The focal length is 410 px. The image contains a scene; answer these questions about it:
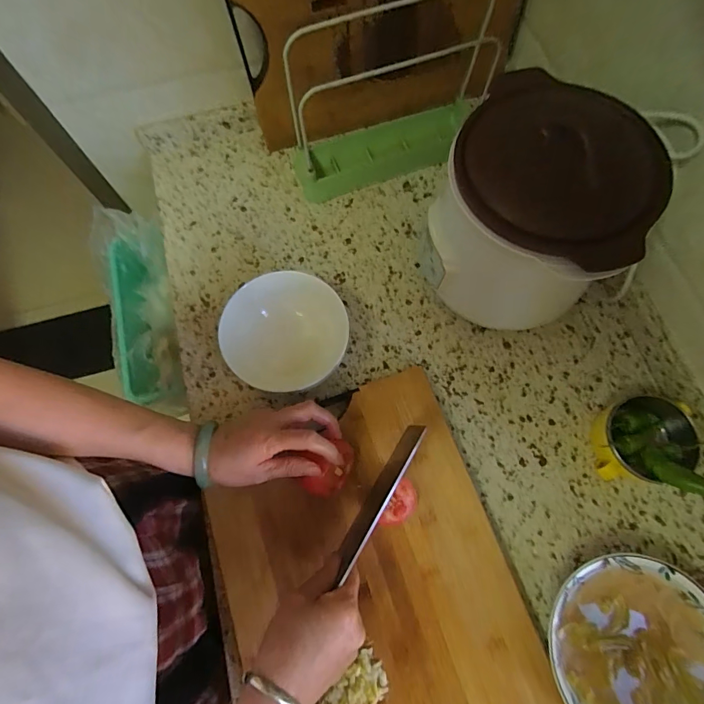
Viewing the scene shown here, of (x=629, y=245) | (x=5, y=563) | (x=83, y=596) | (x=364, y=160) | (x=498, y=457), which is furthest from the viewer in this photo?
(x=364, y=160)

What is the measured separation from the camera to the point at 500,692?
39.3 cm

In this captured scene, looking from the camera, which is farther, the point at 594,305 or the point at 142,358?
the point at 142,358

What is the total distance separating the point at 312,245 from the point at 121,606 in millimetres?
469

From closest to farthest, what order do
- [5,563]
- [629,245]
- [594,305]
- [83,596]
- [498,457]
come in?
1. [5,563]
2. [83,596]
3. [629,245]
4. [498,457]
5. [594,305]

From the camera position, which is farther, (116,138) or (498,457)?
(116,138)

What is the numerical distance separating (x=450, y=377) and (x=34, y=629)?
1.461ft

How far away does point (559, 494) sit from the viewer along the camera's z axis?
18.77 inches

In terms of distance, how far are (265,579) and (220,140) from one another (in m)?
0.636

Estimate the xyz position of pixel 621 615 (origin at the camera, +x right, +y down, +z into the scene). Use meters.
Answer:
(0.263, 0.257, 0.396)

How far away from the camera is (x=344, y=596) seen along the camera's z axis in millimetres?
338

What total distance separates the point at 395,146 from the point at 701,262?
0.421 metres

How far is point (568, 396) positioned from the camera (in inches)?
20.14

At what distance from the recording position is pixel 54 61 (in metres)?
0.508

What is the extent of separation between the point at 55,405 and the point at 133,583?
165mm

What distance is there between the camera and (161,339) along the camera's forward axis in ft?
2.015

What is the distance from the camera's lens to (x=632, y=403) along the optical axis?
46.6cm

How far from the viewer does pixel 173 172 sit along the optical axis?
0.637 m

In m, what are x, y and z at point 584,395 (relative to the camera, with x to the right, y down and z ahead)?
(0.294, 0.054, 0.512)

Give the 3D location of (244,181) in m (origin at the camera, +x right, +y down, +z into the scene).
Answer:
(-0.167, -0.266, 0.632)

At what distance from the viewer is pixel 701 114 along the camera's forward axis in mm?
385

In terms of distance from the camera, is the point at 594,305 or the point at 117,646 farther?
the point at 594,305

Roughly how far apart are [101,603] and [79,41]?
615 mm
